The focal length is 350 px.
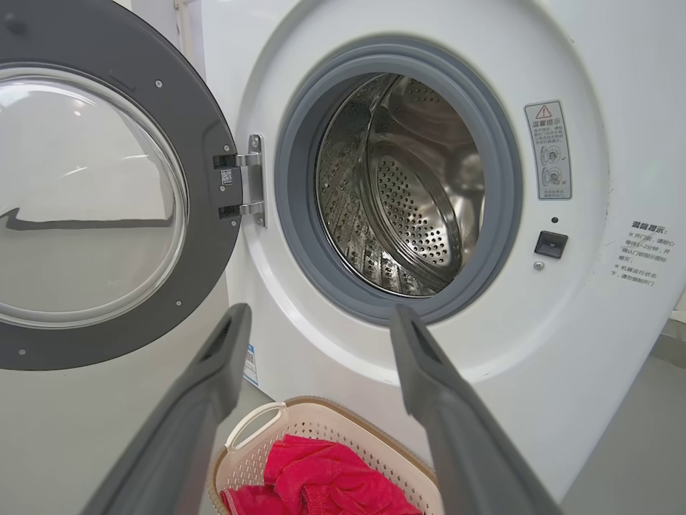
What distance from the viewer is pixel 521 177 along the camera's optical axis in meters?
0.345

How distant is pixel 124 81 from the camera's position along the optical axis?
0.398 meters

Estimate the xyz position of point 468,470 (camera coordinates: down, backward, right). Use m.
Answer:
(0.037, -0.061, 0.022)

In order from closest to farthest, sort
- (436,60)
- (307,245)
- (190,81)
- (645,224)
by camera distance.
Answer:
(645,224) < (436,60) < (190,81) < (307,245)

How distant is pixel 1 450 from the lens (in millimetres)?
550

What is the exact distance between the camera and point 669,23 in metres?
0.247

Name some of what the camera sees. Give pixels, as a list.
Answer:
- basket [252, 429]
- drum [416, 193]

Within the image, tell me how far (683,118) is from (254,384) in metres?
0.741

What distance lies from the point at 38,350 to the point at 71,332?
4.5 centimetres

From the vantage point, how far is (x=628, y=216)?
0.942 feet

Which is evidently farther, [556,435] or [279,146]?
[279,146]

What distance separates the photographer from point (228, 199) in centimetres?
52.4

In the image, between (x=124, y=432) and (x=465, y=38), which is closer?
(x=465, y=38)

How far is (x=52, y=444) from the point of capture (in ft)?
1.891

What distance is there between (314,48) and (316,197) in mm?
218

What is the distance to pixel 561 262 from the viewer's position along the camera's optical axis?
33.9 centimetres

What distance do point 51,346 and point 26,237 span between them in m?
0.153

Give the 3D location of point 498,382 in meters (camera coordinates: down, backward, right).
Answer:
(0.135, -0.385, 0.167)
